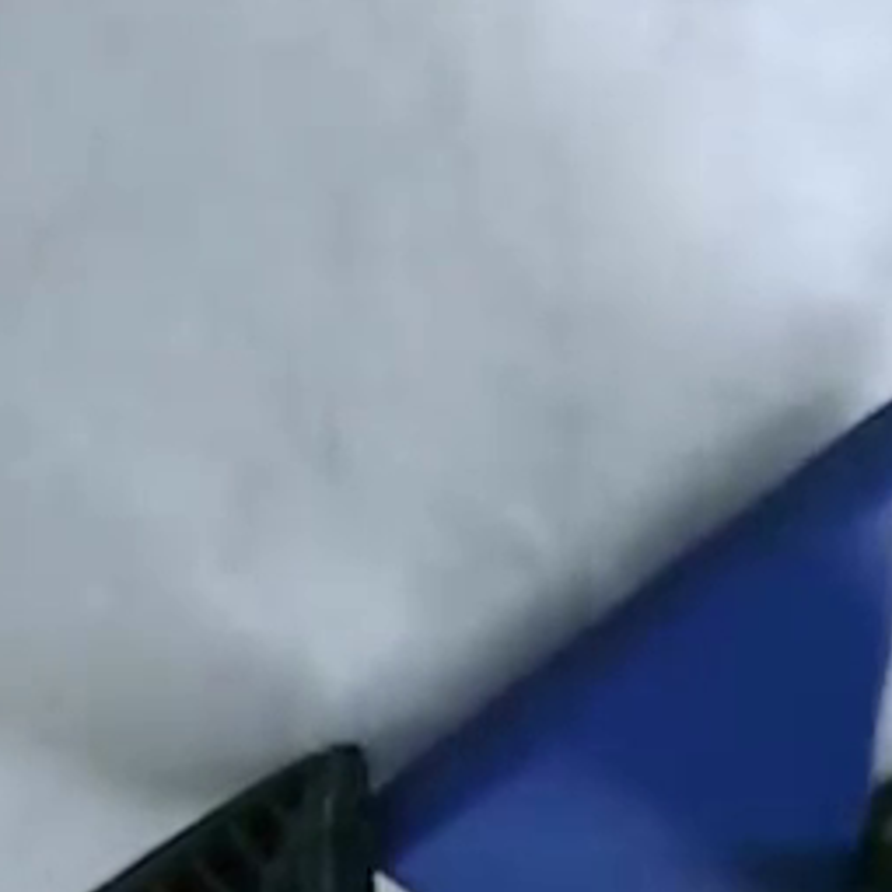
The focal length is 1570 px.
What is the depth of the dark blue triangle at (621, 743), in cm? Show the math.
True size: about 2.6 cm
Edges: (481, 716), (865, 791)
Size in pixels = sqrt((865 - 481)^2 + (791 - 716)^2) = 391 px
Depth = focal length * true size / size in pixels = 1570 * 2.6 / 391 = 10.4 cm
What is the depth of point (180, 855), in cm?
10.4
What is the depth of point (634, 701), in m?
0.102
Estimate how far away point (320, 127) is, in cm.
8.8
